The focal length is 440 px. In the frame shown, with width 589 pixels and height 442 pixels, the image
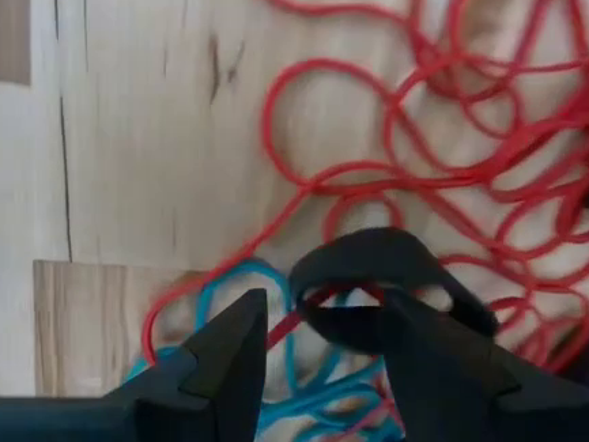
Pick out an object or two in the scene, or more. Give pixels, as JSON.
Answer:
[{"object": "black band", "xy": [374, 263]}]

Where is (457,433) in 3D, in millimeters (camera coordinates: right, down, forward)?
(25, 33, 68)

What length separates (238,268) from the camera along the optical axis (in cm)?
11.4

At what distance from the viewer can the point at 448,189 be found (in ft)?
0.39

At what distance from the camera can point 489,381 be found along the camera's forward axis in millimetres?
62

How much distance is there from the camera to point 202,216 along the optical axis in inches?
4.28

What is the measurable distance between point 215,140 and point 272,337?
0.06m

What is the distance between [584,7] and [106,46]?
11.3 centimetres

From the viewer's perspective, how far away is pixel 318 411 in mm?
137

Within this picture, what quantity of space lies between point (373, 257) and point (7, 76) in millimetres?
89

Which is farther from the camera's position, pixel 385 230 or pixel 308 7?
pixel 385 230

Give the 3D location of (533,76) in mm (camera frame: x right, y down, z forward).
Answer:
(61, -37, 114)

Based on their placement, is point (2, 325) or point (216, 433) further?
point (2, 325)

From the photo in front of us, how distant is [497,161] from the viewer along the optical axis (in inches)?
4.66

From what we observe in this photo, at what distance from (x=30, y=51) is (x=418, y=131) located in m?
0.09

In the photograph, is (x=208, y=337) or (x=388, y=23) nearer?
(x=208, y=337)

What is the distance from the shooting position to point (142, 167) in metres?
0.10

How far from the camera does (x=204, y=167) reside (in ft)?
0.34
